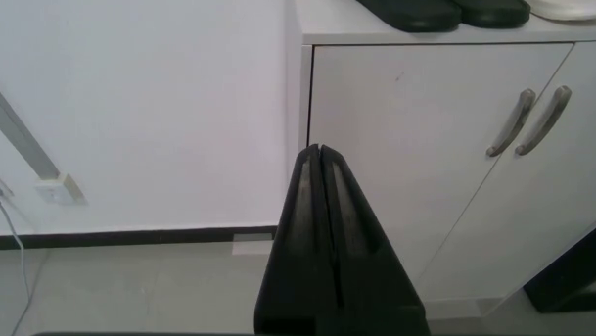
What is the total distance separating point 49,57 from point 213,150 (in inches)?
12.52

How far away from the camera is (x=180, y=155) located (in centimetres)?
68.1

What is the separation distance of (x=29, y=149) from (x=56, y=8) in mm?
310

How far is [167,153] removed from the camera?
0.674 meters

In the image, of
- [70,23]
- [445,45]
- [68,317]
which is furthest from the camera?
[68,317]

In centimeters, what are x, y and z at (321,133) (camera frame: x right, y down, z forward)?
(2.3, -3.5, 33.1)

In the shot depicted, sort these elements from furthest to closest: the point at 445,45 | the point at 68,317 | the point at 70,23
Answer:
the point at 68,317 → the point at 70,23 → the point at 445,45

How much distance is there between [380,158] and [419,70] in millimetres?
110

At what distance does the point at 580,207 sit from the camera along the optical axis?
487 mm

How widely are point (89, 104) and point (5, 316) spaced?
23.67 inches

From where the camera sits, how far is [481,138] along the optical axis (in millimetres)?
363

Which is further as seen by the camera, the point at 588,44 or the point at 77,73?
the point at 77,73

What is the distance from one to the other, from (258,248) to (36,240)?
1.956ft

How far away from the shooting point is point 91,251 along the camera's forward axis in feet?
2.840

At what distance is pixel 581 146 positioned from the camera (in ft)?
1.293

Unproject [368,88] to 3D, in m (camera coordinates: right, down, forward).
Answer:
(0.065, -0.074, 0.299)

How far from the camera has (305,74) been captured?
281mm

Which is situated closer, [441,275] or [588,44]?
[588,44]

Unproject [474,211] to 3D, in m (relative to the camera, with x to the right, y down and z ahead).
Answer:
(0.255, 0.063, 0.466)

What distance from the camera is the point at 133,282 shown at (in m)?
0.820

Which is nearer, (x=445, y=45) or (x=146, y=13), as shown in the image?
(x=445, y=45)

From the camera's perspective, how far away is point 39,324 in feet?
2.444

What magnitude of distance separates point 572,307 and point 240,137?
939 mm
